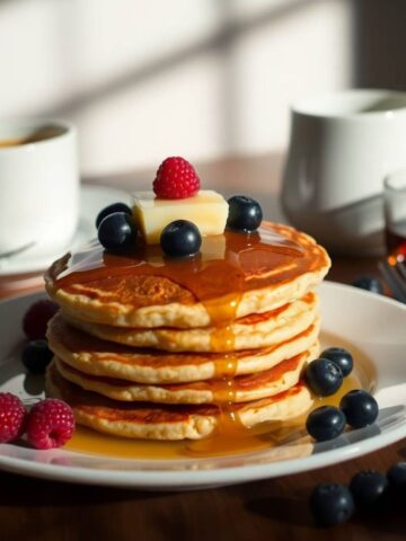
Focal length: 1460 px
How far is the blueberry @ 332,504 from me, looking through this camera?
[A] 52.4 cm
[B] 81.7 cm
A

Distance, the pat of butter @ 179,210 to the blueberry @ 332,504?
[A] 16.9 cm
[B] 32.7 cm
A

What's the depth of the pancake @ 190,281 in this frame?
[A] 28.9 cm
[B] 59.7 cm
B

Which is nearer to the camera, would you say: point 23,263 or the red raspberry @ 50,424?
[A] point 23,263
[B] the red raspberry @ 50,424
B

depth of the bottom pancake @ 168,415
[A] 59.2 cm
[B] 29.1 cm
A

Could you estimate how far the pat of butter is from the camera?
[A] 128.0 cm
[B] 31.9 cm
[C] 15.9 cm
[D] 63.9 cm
D

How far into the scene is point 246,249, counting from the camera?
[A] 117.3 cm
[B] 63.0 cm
B

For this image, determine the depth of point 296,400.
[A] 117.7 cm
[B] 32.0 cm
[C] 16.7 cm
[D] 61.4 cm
D

